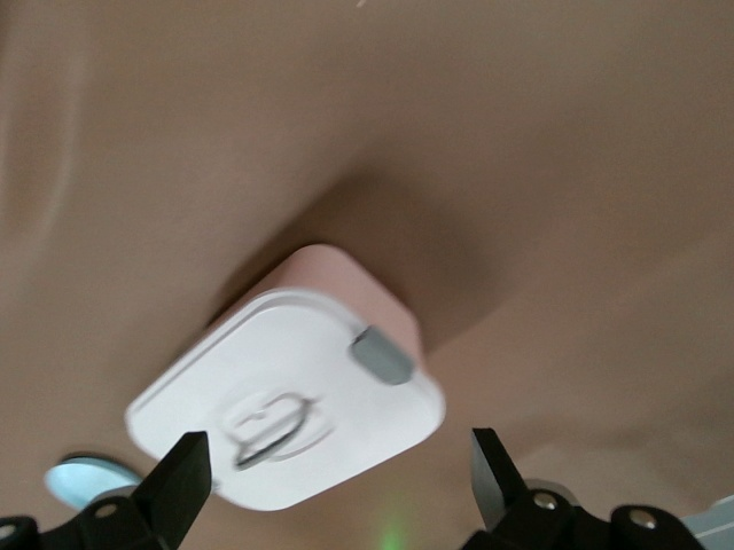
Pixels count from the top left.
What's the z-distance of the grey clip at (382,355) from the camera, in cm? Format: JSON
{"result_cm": 39.8}
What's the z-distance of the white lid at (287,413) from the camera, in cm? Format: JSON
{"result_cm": 46.0}
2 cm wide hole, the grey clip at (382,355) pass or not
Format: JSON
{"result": false}
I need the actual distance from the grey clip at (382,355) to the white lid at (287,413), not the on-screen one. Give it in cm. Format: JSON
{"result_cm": 13.5}
